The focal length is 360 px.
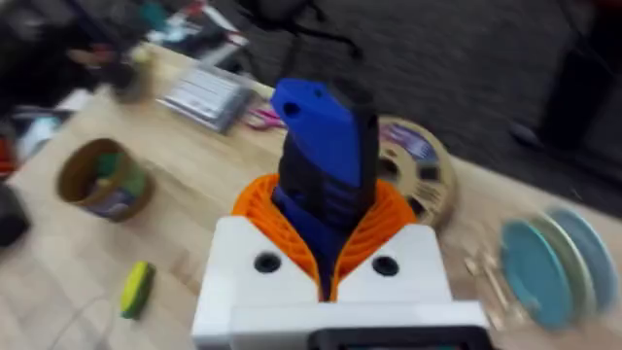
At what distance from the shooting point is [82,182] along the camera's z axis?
27.59 inches

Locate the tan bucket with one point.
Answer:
(102,180)

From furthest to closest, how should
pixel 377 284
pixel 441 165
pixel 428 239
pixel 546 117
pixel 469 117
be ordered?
pixel 469 117 → pixel 546 117 → pixel 441 165 → pixel 428 239 → pixel 377 284

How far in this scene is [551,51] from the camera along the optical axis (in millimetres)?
1777

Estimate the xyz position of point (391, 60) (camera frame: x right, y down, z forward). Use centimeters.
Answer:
(42.9, -61.8, 201.4)

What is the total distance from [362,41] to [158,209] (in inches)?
70.67

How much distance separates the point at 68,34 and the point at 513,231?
2506 millimetres

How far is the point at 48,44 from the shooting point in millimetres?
2097

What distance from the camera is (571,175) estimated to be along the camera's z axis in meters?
1.42

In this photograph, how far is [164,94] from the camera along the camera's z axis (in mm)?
870

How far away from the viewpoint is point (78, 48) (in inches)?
84.68

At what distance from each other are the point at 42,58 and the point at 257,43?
1.24 m

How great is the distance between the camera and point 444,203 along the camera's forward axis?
0.49 m

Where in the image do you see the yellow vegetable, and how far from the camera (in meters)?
(136, 290), 0.579 meters

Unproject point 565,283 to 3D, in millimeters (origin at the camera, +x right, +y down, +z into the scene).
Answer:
(251, 114, 357)

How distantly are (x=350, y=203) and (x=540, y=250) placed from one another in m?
0.33

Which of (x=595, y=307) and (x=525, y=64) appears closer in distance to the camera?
(x=595, y=307)

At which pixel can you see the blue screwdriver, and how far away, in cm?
[321, 136], 16.4 cm

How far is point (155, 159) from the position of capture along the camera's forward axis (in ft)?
2.56

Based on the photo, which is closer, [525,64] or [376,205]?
[376,205]
